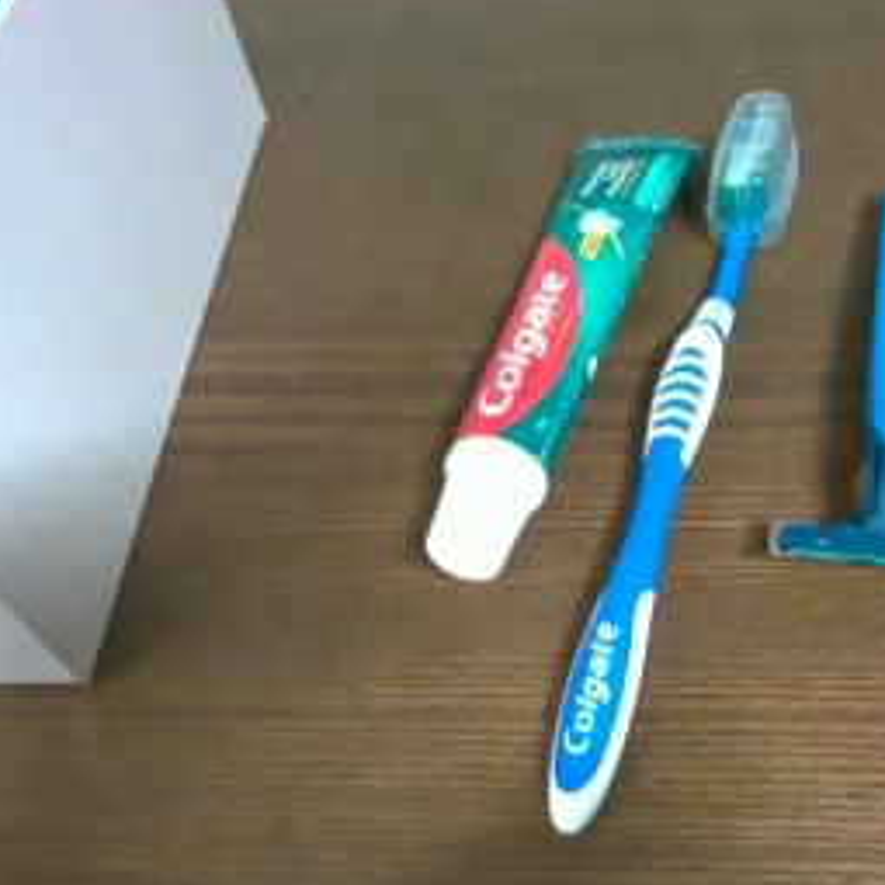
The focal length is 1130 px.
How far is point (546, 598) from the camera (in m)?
0.23
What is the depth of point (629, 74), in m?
0.33
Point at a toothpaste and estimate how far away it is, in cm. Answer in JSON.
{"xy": [633, 168], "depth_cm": 28.9}
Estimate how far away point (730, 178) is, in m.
0.27
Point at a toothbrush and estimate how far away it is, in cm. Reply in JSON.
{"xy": [754, 157], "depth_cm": 27.1}
